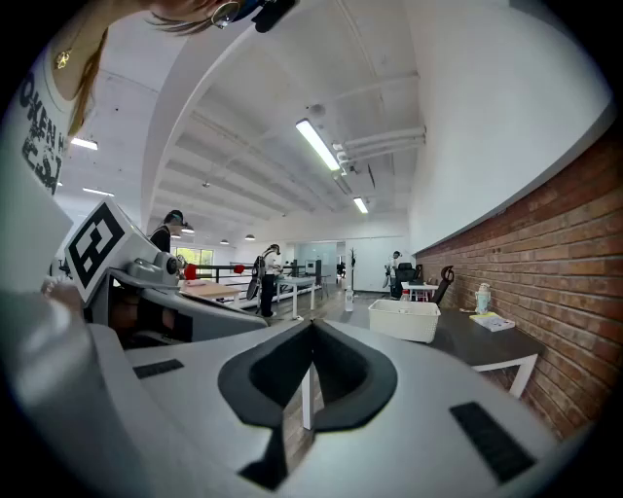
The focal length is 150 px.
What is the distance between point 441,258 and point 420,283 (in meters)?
0.603

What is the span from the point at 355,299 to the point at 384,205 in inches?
134.13

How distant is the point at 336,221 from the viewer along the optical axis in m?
6.120

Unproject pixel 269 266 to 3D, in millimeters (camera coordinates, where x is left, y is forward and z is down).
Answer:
(921, 2946, 390)

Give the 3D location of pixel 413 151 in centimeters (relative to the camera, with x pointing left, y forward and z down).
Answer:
(-181.6, 210.3, -177.5)

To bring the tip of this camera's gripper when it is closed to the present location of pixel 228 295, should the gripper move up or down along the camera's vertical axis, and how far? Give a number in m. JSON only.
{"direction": "down", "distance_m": 0.531}

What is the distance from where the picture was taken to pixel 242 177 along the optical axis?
3.698 m

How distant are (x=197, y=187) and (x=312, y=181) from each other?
4.021 m

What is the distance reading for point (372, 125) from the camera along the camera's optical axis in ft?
6.133

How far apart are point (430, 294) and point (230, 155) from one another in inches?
197.03

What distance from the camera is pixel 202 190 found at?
4350mm

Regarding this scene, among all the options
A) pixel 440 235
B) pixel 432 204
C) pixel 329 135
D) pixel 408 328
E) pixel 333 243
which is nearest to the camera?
pixel 408 328

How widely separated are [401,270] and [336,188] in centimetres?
314.0

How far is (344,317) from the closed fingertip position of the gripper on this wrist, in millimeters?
1020

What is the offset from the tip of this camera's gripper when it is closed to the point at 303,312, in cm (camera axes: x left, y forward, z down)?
(24.1, 315.2, 145.4)

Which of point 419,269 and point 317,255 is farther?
point 317,255

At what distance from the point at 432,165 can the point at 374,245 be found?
4111 millimetres

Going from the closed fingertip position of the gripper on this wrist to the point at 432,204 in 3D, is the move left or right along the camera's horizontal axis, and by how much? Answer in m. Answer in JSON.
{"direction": "right", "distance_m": 1.763}

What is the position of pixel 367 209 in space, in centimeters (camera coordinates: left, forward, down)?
(-176.1, 459.8, -126.8)

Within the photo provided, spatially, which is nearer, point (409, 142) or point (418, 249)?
point (409, 142)

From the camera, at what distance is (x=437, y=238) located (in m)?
1.683

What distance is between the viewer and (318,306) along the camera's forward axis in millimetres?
3752

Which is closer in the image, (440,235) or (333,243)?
(440,235)

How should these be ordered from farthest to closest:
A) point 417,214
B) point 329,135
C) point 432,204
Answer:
point 417,214 → point 329,135 → point 432,204

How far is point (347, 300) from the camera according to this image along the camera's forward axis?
3.764ft

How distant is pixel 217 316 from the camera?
0.097 meters

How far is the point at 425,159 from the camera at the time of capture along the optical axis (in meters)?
1.673
